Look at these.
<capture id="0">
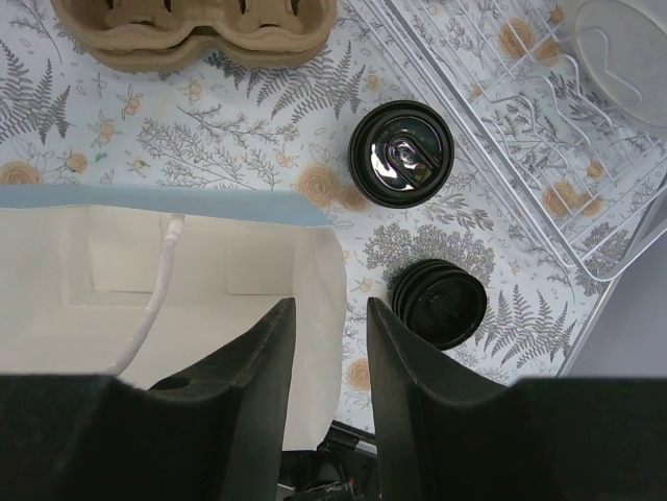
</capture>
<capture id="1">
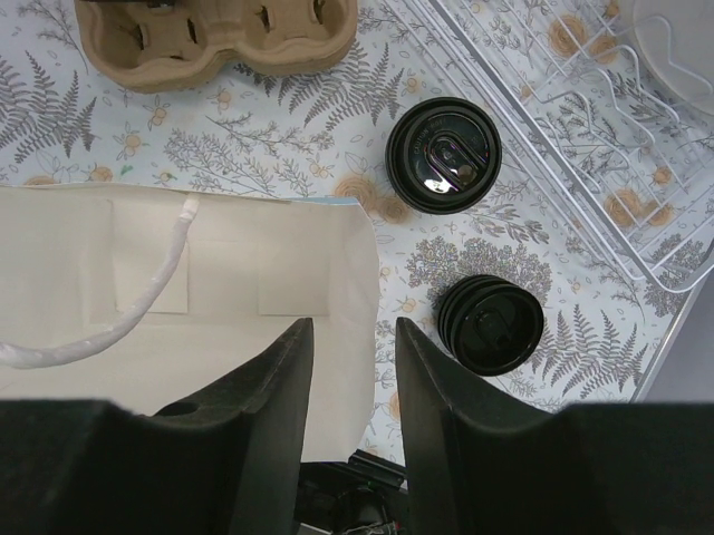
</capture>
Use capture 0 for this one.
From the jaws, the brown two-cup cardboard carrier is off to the left as seen in the photo.
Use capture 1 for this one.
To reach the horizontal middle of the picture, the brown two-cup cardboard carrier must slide right.
